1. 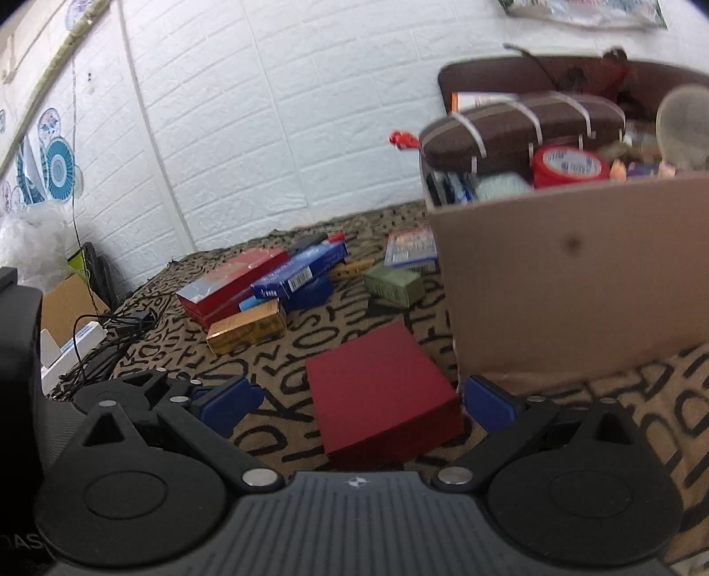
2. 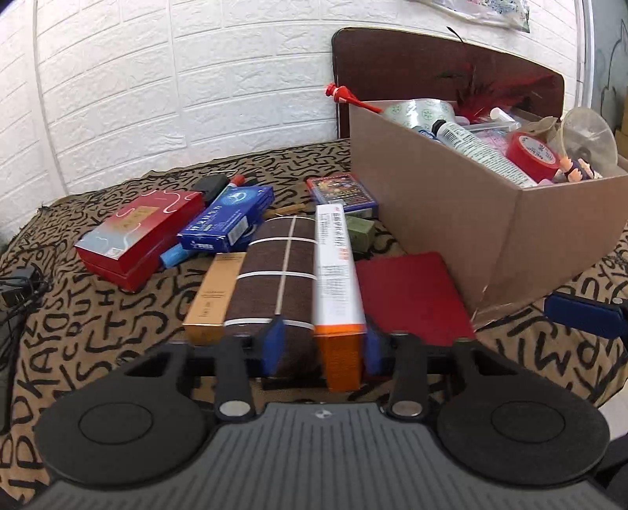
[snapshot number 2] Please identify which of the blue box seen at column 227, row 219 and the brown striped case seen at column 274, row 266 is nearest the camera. The brown striped case
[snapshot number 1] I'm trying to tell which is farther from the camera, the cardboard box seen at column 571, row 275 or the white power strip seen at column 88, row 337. The white power strip
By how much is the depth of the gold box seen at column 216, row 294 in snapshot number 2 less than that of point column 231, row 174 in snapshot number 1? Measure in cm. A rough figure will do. 44 cm
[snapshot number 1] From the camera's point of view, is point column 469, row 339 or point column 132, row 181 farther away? Point column 132, row 181
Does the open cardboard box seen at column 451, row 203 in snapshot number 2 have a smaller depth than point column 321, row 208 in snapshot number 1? Yep
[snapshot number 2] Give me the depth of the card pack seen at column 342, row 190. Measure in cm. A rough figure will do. Approximately 33 cm
